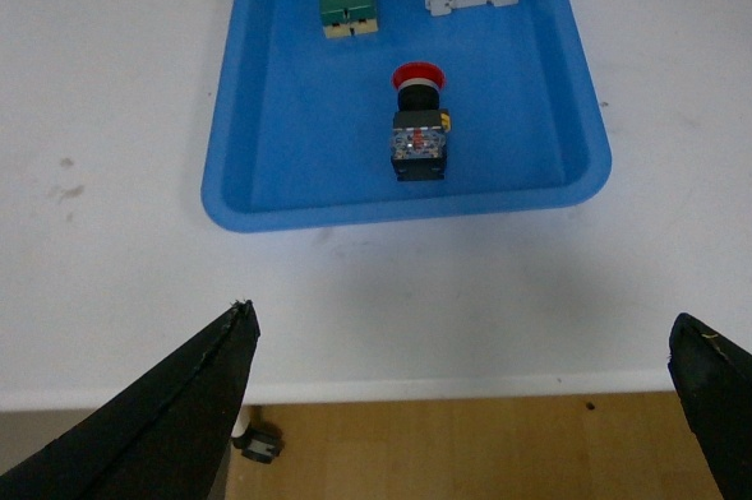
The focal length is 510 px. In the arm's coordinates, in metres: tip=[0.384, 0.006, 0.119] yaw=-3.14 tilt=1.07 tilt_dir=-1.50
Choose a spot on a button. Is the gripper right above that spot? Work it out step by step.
Button: pixel (420, 121)
Spot straight below the gripper: (459, 434)
Error right in the image ≈ -0.018 m
Error up in the image ≈ 0.185 m
Image right, in the arm's axes = (cos(yaw), sin(yaw)) = (cos(-3.14), sin(-3.14)) = (-1.000, -0.002)
Image up, in the arm's axes = (-sin(yaw), cos(yaw)) = (0.002, -1.000)
Move = error right × image right + error up × image up = -0.018 × (-1.000, -0.002) + 0.185 × (0.002, -1.000) = (0.018, -0.185) m
Target = tip + move = (0.384, 0.006) + (0.018, -0.185) = (0.402, -0.179) m
Distance to move = √(0.018² + (-0.185)²) = 0.186 m
Lined up (within 0.02 m)? 0.186 ≥ 0.02, so no
